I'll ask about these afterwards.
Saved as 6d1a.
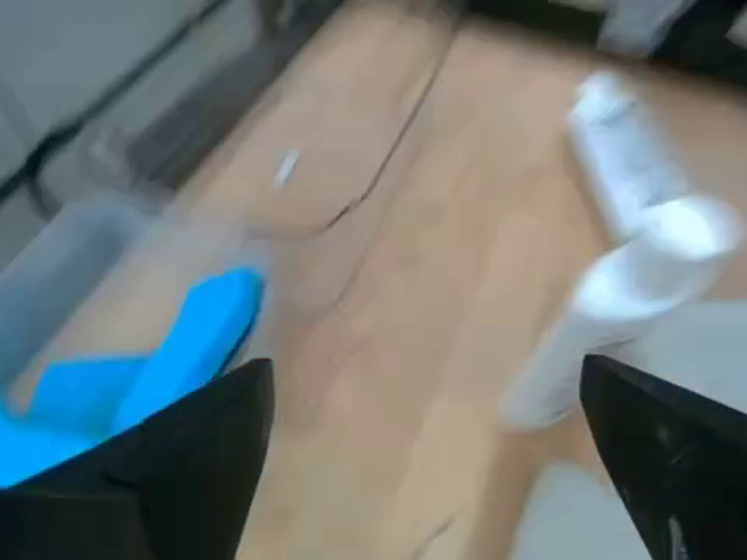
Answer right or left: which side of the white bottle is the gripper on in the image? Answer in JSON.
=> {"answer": "left"}
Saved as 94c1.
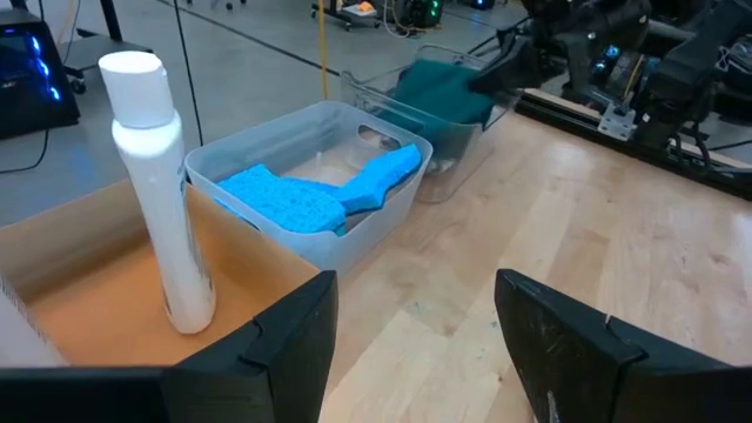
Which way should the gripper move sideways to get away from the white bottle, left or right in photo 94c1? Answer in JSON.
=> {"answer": "right"}
